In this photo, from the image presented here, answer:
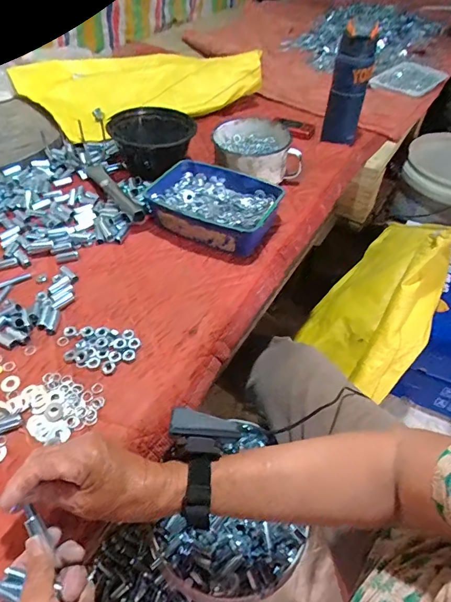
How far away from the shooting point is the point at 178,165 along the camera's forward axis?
2.388 feet

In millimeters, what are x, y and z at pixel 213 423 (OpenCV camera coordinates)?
(-12, 121, 404)

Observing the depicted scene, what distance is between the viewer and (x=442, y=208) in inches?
44.67

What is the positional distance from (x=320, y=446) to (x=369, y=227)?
0.81 meters

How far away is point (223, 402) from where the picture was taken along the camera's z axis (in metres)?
1.08

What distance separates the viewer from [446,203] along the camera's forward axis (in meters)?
1.12

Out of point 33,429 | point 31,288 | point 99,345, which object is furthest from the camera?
point 31,288

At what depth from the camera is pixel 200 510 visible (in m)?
0.37

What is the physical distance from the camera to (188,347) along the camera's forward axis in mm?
532

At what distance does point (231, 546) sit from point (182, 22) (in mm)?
1680

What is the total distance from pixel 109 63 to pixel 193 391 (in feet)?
3.02

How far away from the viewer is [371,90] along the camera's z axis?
1170 millimetres

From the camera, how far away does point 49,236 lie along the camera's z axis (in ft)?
2.16

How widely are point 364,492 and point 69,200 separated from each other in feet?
2.11

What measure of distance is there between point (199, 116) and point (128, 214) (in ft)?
1.50

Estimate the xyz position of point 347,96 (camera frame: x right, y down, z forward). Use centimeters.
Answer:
(25.1, -42.0, 83.9)

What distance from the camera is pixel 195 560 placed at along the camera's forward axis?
21.98 inches

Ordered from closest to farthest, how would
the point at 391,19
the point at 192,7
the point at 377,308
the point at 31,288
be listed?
the point at 31,288, the point at 377,308, the point at 391,19, the point at 192,7

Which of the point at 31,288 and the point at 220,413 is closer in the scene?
the point at 31,288

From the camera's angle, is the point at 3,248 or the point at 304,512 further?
the point at 3,248

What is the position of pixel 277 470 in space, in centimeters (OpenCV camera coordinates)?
(4.9, 16.2, 38.9)

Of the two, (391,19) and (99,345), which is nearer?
(99,345)

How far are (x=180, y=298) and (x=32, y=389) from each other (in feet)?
0.75
